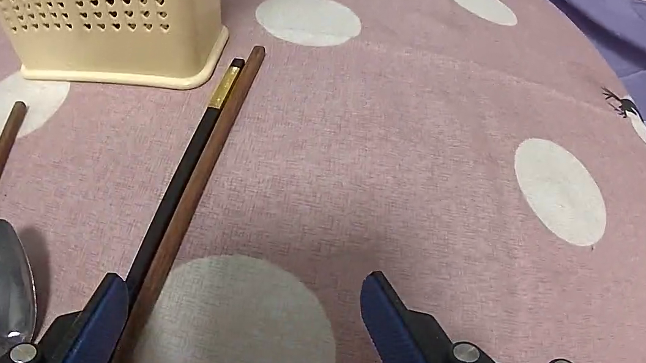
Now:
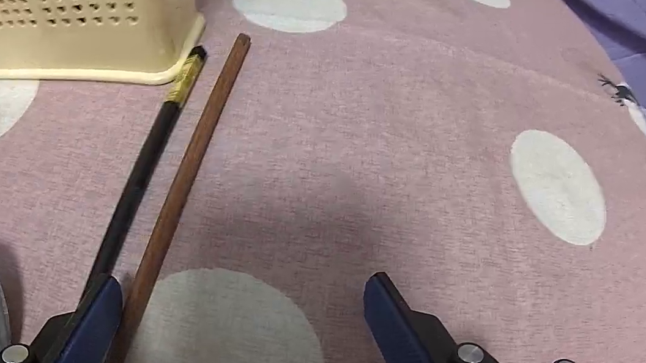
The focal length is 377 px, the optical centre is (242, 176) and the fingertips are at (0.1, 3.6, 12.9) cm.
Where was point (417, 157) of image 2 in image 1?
[424, 160]
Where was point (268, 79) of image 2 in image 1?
[287, 88]
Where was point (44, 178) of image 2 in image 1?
[75, 170]
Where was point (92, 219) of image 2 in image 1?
[120, 208]
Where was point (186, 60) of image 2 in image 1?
[212, 67]
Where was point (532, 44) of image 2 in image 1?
[537, 59]
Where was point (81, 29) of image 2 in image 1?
[115, 34]
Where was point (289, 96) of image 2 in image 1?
[306, 103]
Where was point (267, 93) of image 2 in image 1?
[285, 100]
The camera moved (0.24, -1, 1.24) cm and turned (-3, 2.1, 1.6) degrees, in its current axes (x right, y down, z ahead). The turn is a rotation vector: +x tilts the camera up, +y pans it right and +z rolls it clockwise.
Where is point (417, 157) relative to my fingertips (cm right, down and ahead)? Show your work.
In image 1: (424, 160)
Lens distortion: significant, but it mostly cancels in the depth
Without the rotation = (424, 160) rotated by (3, -2.1, -1.6) degrees = (407, 136)
Disparity in y = 136 − 157 = -21 px
Pixels from centre = 136 − 176 = -40 px
Depth = (focal length × move down − pixels from centre × move ahead) ÷ disparity = (377 × (-1) − (-40) × 1.24) ÷ (-21) = (-377 − (-49.6)) ÷ (-21) = -327.4 ÷ (-21) = 15.6 cm
Right of the camera ≈ 7.9 cm
Down from the camera ≈ -0.8 cm
Offset = (right, down, depth) − fingertips = (7.9, -0.8, 15.6) − (0.1, 3.6, 12.9) = (7.8, -4.4, 2.7) cm
If I closed now, would that point be between the fingertips? no
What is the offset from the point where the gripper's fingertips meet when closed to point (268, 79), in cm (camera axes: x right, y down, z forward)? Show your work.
In image 1: (287, 88)
Lens distortion: small
Without the rotation = (287, 88) rotated by (3, -2.1, -1.6) degrees = (271, 66)
Disparity in y = 66 − 79 = -13 px
Pixels from centre = 66 − 176 = -110 px
Depth = (focal length × move down − pixels from centre × move ahead) ÷ disparity = (377 × (-1) − (-110) × 1.24) ÷ (-13) = (-377 − (-136.4)) ÷ (-13) = -240.6 ÷ (-13) = 18.5 cm
Right of the camera = (x − centre x) × depth ÷ focal length = (268 − 242) × 18.5 ÷ 377 = 1.3 cm
Down from the camera = (y − centre y) × depth ÷ focal length = (79 − 176) × 18.5 ÷ 377 = -4.8 cm
Offset = (right, down, depth) − fingertips = (1.3, -4.8, 18.5) − (0.1, 3.6, 12.9) = (1.2, -8.4, 5.6) cm
If I closed now, would that point be between the fingertips? no
